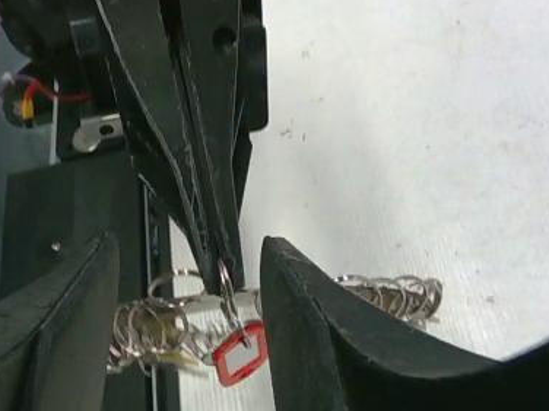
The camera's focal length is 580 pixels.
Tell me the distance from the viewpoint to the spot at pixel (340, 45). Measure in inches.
Somewhere near 20.5 inches.
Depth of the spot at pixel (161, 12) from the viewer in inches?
About 7.2 inches from the camera.
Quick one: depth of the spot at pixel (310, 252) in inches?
17.5 inches from the camera.
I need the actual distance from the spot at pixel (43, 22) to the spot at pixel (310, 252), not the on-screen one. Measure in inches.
Around 10.9 inches.
